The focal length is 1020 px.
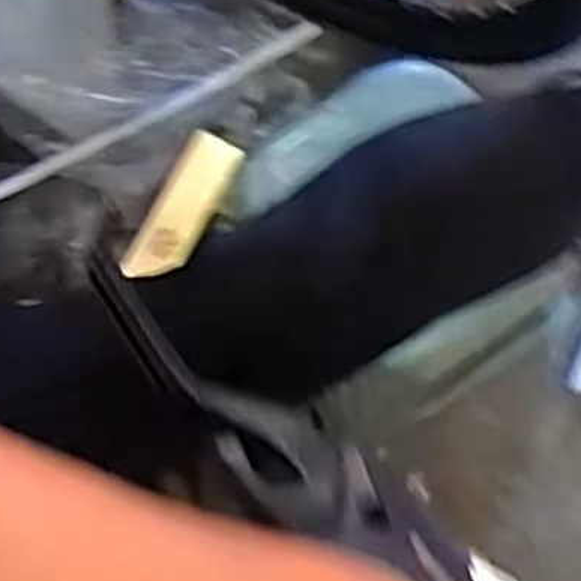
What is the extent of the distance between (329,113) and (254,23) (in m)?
0.237

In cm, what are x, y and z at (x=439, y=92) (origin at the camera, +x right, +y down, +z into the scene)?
(11.9, -15.8, 80.4)

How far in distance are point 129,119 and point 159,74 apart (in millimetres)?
55

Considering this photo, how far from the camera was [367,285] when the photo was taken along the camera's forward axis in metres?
0.746

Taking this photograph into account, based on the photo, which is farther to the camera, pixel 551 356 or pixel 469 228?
pixel 551 356

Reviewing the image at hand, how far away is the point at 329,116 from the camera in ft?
2.686

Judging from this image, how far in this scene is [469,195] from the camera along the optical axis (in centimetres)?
72.3

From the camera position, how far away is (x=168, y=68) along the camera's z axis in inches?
38.31

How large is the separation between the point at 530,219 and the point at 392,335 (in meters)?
0.134

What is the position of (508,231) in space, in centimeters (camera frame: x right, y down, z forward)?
(16.0, -4.3, 74.1)

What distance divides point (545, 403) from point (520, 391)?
27 mm

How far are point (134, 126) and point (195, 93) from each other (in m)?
0.066

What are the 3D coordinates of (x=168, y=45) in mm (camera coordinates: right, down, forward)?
(-115, -233, 973)

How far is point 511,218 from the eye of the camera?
73.7 cm

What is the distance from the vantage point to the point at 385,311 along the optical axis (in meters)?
0.756

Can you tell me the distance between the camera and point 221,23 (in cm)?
99.1

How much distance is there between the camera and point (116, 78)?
3.178 ft

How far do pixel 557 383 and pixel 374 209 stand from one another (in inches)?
13.84

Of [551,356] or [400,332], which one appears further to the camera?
[551,356]

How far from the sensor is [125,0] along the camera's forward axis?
947mm

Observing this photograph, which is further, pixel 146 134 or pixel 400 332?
pixel 146 134
